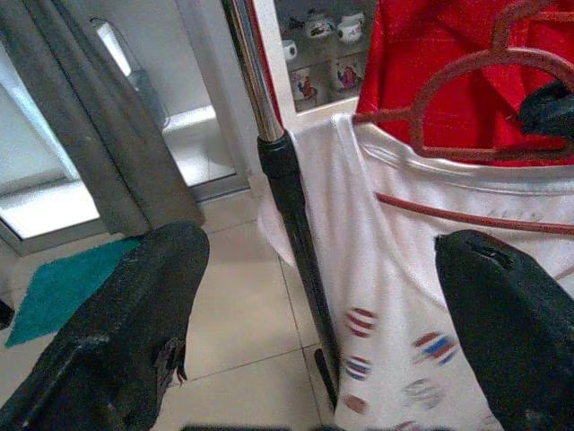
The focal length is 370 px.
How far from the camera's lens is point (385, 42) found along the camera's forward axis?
39.8 cm

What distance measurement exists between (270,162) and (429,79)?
0.207 m

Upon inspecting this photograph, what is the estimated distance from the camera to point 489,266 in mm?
75

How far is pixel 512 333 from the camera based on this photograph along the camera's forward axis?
7.5cm

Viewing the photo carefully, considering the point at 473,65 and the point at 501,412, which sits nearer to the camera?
the point at 501,412

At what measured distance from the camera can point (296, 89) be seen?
0.915 metres

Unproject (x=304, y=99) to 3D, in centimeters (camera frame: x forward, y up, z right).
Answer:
(92.7, 29.6, 3.5)

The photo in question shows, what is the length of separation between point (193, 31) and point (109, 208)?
2.043 ft

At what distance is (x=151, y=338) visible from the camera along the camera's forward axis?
0.223ft

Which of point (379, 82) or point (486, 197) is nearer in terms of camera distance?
point (486, 197)

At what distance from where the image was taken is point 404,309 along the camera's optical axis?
16.05 inches

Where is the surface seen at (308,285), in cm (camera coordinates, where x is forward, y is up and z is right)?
(42.9, -8.2, 2.0)

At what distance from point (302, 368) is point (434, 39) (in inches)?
32.33

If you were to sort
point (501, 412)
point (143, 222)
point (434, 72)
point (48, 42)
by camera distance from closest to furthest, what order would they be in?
1. point (501, 412)
2. point (434, 72)
3. point (48, 42)
4. point (143, 222)

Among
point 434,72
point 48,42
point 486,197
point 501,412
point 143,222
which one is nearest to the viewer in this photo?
point 501,412

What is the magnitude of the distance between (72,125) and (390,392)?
1032 millimetres

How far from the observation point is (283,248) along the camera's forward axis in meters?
0.422

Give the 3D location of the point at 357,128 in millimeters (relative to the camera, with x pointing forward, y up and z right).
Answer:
(318, 76, 58)

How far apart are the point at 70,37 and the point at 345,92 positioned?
2.332 feet

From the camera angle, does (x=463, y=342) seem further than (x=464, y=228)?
No

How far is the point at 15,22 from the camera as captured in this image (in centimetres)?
85.6

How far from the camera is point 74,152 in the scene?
1059 millimetres

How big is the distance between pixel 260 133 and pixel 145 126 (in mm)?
899
